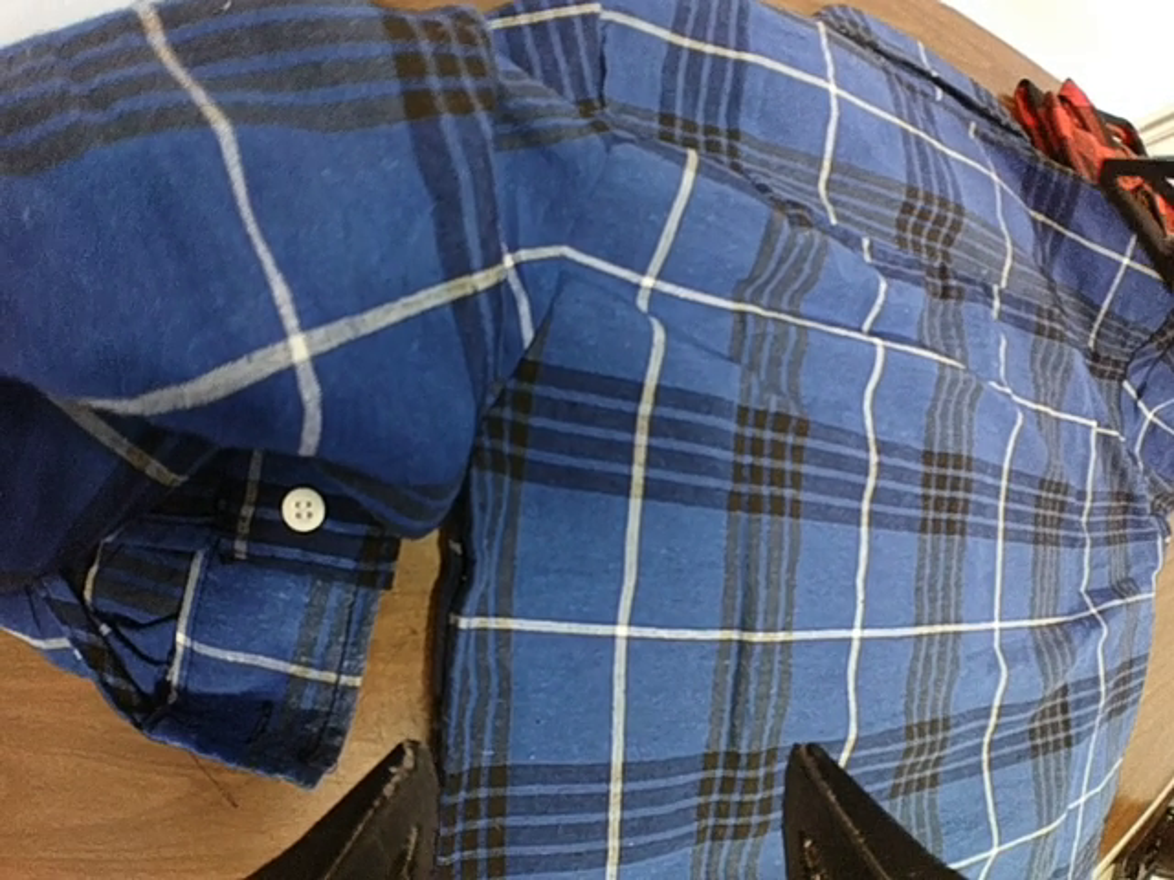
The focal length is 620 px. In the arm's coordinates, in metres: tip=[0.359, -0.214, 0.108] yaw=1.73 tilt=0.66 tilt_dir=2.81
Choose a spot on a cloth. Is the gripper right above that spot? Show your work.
Cloth: at (784, 371)
Where the gripper would land: (505, 674)
Error right in the image ≈ 0.104 m
Error up in the image ≈ 0.106 m
Image right, in the arm's axes = (cos(yaw), sin(yaw)) = (cos(1.73), sin(1.73)) = (-0.159, 0.987)
Image up, in the arm's axes = (-sin(yaw), cos(yaw)) = (-0.987, -0.159)
Move = error right * image right + error up * image up = 0.104 * (-0.159, 0.987) + 0.106 * (-0.987, -0.159) = (-0.121, 0.086) m
Target = tip + move = (0.359, -0.214) + (-0.121, 0.086) = (0.238, -0.128) m
Length of the move = sqrt((-0.121)^2 + 0.086^2) = 0.148 m
Lined up (within 0.02 m)? 0.148 >= 0.02, so no
